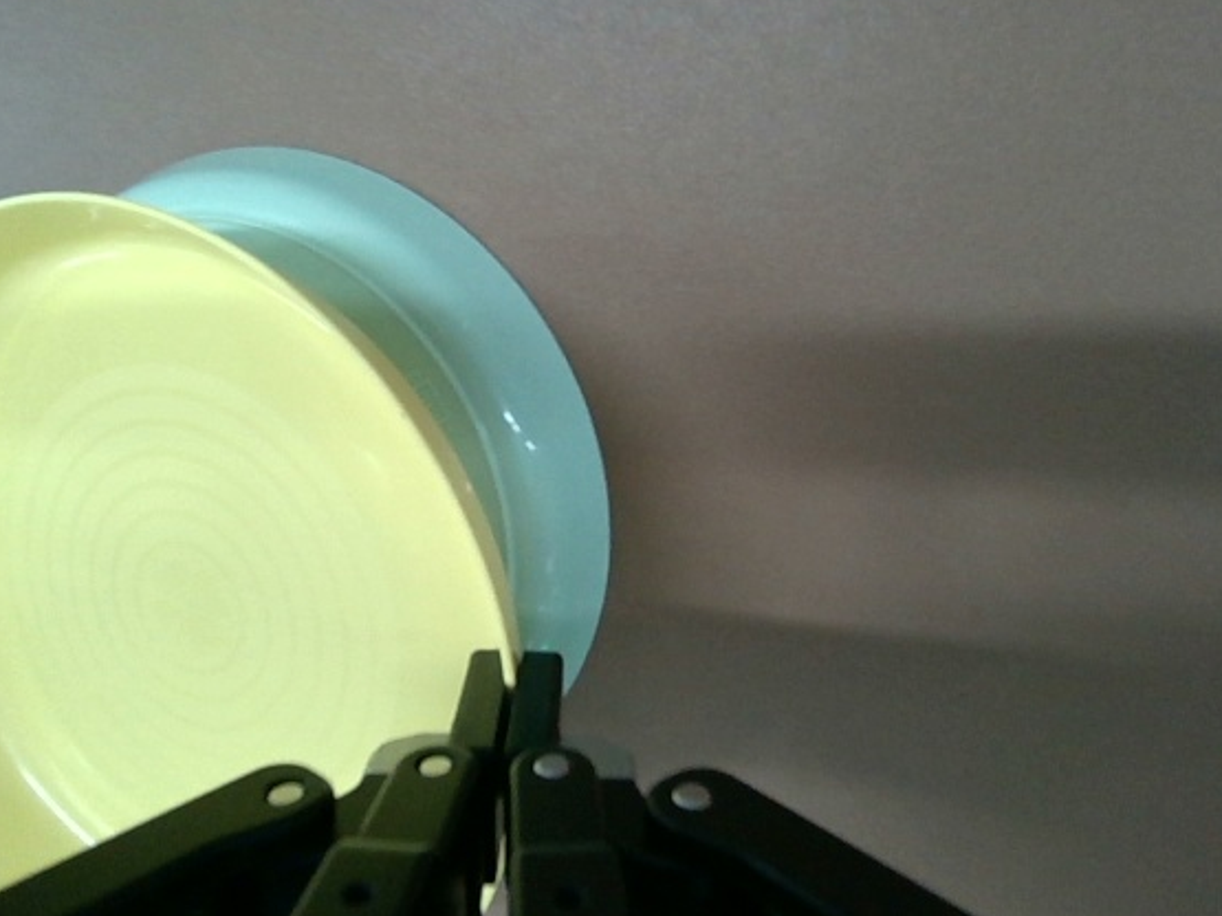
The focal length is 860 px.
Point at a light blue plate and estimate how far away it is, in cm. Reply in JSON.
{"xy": [355, 238], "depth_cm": 20.7}
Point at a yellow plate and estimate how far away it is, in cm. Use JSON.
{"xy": [183, 553], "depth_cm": 20.2}
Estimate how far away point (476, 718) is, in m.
0.13
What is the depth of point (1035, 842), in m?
0.19
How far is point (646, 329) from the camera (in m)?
0.19
